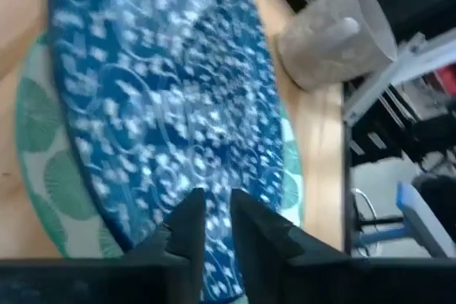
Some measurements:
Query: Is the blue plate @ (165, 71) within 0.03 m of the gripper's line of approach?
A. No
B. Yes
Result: A
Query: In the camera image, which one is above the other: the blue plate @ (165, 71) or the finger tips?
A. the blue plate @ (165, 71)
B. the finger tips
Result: A
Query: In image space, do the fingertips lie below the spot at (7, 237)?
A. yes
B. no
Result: B
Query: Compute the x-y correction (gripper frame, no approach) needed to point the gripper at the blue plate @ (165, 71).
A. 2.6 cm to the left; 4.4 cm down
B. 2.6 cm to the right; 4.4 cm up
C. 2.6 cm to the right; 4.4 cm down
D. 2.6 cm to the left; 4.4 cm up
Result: D
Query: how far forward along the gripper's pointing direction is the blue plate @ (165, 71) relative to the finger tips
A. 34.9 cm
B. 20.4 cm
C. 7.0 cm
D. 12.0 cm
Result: C
